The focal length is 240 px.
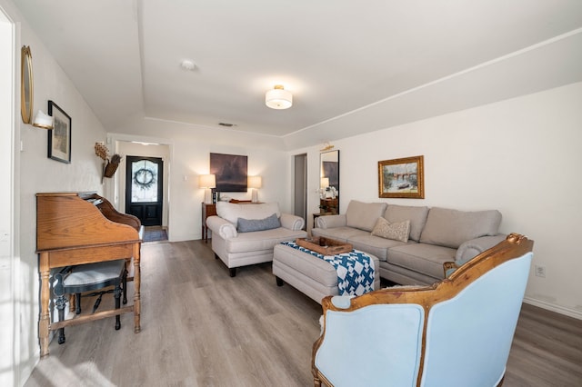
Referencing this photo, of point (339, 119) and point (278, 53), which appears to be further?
point (339, 119)

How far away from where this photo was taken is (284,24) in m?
1.92

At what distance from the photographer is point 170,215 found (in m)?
5.11

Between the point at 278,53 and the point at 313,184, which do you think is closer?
the point at 278,53

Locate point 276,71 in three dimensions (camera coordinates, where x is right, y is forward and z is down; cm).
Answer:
(-15, 267, -134)

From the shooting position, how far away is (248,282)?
9.77ft

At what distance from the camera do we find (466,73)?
2.58 metres

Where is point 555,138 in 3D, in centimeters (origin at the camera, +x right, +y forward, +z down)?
(261, 240, -54)

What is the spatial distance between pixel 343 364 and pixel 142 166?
712 cm

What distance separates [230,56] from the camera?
2.39 meters

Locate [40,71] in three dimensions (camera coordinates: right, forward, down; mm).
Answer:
(-1790, 1737, -874)

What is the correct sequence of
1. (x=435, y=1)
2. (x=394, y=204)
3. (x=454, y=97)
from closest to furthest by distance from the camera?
(x=435, y=1), (x=454, y=97), (x=394, y=204)

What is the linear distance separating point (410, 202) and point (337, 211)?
1535 mm

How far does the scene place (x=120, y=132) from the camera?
4.59m

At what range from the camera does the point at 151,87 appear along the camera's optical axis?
314cm

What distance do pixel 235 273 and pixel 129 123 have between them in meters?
3.38

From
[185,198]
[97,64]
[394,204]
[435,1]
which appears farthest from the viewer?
[185,198]

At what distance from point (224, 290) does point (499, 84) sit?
374 centimetres

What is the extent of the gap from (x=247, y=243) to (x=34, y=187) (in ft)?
6.57

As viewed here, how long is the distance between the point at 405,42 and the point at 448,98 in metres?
1.32

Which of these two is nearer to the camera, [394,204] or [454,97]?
[454,97]

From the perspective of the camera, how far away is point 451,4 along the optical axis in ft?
5.51

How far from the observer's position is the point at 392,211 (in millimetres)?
3621
